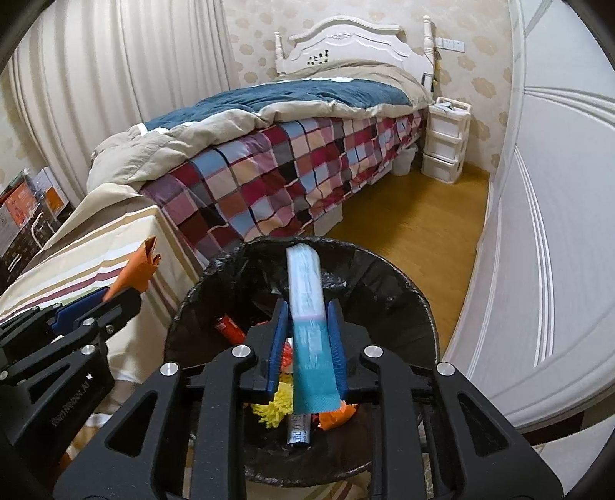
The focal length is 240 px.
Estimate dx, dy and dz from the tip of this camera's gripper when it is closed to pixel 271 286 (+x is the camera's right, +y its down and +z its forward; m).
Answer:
(-0.048, 0.013, 0.172)

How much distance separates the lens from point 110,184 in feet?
0.913

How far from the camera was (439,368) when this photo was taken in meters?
0.063

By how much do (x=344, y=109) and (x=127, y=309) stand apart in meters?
0.790

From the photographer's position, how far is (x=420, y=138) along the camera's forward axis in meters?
1.416

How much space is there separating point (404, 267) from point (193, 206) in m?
0.847

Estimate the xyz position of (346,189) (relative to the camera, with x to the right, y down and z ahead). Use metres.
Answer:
(0.149, -0.232, 0.901)

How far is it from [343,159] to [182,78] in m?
1.848

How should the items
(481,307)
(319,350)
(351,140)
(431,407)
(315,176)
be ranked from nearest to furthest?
(431,407), (319,350), (481,307), (315,176), (351,140)

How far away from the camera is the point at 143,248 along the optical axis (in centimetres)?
12.4

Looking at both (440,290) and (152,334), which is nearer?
(152,334)

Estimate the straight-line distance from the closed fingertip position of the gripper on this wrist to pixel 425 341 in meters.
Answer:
0.131

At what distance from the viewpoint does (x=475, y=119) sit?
4.101ft

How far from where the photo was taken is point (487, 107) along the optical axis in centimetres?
112.0

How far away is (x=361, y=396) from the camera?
6.4cm

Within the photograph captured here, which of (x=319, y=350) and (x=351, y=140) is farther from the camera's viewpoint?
(x=351, y=140)

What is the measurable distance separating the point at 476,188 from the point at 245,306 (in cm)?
177.1

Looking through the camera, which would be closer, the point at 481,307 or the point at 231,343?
the point at 231,343

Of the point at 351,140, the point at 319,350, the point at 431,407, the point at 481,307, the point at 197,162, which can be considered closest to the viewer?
the point at 431,407

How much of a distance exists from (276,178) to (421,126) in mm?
1297

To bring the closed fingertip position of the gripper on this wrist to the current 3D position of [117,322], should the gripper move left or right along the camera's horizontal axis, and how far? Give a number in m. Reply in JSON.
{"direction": "left", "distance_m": 0.103}

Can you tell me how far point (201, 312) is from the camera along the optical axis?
0.257 meters

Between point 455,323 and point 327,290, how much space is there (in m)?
0.725

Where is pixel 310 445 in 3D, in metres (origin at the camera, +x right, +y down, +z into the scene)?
(0.002, 0.234, 0.209)

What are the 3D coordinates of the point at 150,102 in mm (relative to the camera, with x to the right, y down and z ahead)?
(-1295, -1198, 1352)

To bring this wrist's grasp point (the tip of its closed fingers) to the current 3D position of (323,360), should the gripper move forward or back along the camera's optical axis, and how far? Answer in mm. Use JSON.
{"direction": "back", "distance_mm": 33}

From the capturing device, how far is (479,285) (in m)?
0.644
